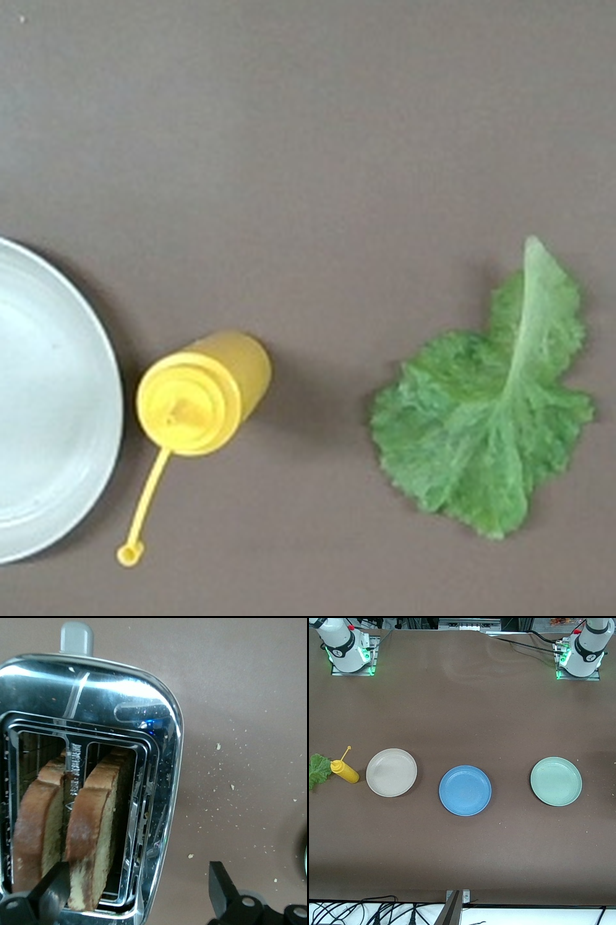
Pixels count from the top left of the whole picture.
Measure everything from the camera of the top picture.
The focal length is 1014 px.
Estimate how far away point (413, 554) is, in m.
0.613
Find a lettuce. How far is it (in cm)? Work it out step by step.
Position in the image: (489, 405)
Opposite edges: (407, 499), (584, 321)
Apparent span = √((584 - 407)² + (499 - 321)²) = 251 px
Real span ≈ 14.4 cm
Distance = focal length × real span / apparent span = 1014 × 14.4 / 251 = 58.2 cm
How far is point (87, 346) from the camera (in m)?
0.587
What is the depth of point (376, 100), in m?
0.567
